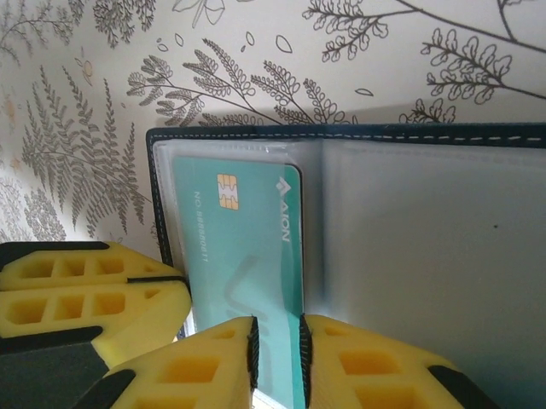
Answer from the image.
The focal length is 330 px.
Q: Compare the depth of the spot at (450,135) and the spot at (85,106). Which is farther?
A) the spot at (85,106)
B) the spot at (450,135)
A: A) the spot at (85,106)
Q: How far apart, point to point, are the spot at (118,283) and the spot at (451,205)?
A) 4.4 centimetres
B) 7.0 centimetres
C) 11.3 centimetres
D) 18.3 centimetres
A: C) 11.3 centimetres
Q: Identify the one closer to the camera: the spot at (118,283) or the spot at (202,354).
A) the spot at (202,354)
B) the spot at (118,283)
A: A) the spot at (202,354)
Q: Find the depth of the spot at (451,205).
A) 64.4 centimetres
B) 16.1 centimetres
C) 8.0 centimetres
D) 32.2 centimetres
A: C) 8.0 centimetres
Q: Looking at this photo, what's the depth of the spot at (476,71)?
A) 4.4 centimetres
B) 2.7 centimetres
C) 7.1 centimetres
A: C) 7.1 centimetres
